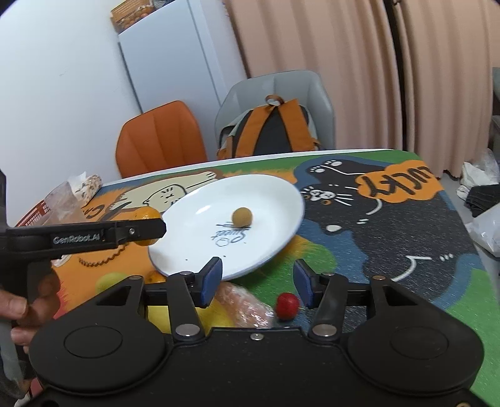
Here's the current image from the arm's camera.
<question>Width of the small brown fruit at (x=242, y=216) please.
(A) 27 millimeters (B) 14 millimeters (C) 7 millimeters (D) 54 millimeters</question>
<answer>A</answer>
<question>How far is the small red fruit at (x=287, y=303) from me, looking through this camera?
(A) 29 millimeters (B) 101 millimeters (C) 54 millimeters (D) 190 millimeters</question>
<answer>D</answer>
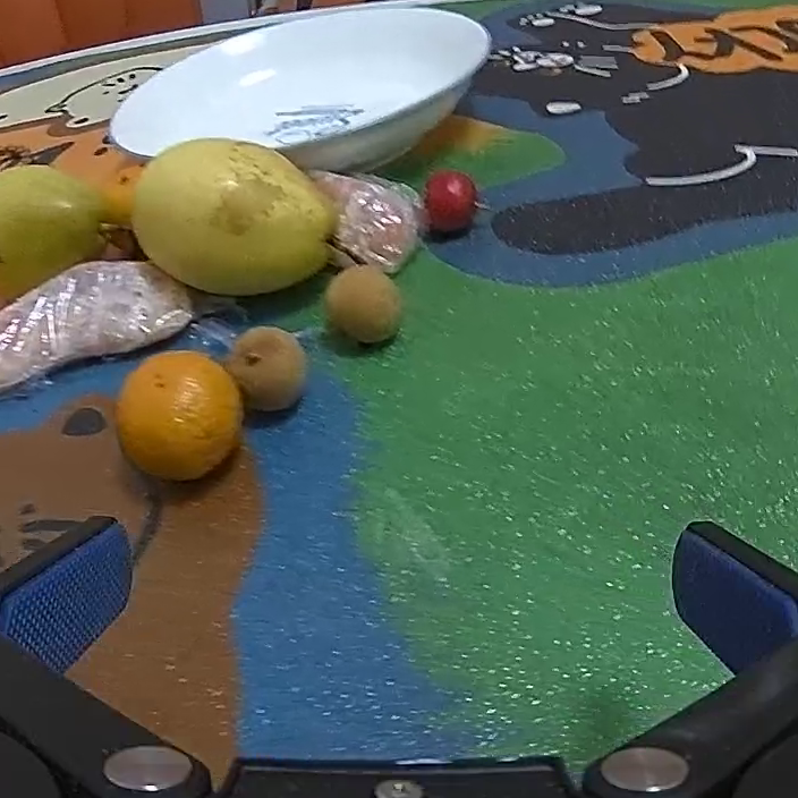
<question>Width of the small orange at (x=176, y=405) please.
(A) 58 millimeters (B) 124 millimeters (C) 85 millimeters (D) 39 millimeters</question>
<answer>D</answer>
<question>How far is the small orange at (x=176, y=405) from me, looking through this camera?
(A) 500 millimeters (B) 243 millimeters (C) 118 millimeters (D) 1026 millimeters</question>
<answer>B</answer>
